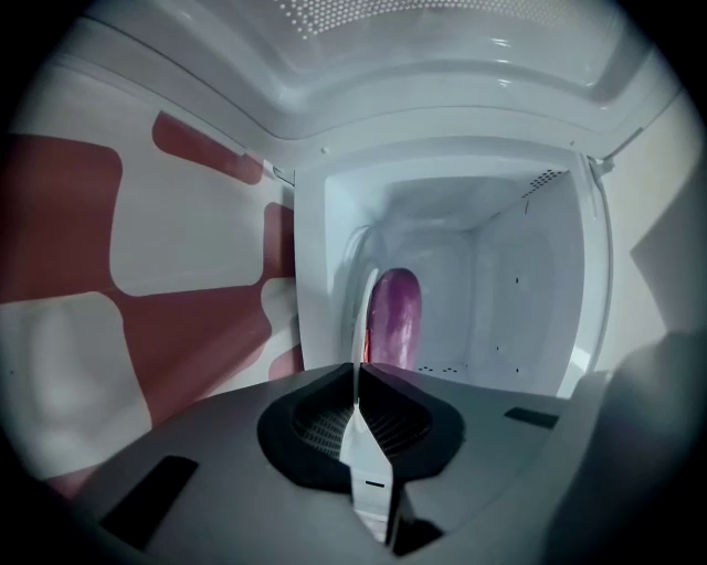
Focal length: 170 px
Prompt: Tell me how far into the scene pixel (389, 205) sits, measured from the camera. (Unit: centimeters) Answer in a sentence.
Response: Looking through the camera, pixel (389, 205) is about 20.9cm away.

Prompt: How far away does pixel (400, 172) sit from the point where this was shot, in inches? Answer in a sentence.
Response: From the viewpoint of this photo, pixel (400, 172) is 4.0in away.

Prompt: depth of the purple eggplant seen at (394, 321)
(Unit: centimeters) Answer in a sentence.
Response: The range from the camera to the purple eggplant seen at (394, 321) is 14.0cm.

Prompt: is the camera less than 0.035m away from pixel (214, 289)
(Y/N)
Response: N

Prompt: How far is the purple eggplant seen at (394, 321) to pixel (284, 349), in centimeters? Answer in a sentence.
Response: Pixel (284, 349) lies at a distance from the purple eggplant seen at (394, 321) of about 9.8cm.

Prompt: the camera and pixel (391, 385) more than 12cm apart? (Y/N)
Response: N

